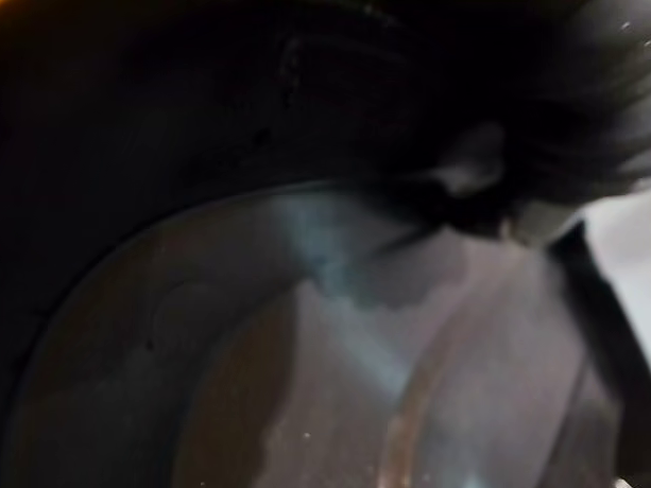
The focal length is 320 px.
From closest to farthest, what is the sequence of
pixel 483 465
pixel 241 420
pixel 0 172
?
1. pixel 0 172
2. pixel 241 420
3. pixel 483 465

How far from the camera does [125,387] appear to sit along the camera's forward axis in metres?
0.06

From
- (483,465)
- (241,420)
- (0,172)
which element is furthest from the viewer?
(483,465)

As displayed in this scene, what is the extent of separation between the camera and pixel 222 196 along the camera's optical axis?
76mm

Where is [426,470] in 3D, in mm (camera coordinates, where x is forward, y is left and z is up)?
(87, -28, -63)

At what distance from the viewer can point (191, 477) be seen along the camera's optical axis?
6.4 centimetres

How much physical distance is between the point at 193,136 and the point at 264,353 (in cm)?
5.0

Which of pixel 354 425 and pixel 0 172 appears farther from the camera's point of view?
pixel 354 425

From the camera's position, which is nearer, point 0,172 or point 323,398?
point 0,172

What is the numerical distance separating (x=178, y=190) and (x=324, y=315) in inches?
1.83

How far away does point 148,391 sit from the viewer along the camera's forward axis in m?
0.07

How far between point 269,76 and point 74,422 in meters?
0.07

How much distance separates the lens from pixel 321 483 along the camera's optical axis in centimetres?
7.6

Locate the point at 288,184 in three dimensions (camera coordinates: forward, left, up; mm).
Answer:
(82, 9, 15)

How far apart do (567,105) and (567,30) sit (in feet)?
0.05

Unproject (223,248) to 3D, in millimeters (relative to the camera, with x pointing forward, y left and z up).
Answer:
(76, 24, -1)

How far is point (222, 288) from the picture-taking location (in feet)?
0.25

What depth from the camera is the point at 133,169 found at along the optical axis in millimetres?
61

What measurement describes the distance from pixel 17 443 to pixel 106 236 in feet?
0.12

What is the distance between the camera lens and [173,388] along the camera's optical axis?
6.7 cm

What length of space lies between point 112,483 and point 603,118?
0.11 metres

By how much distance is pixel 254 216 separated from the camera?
0.08 metres
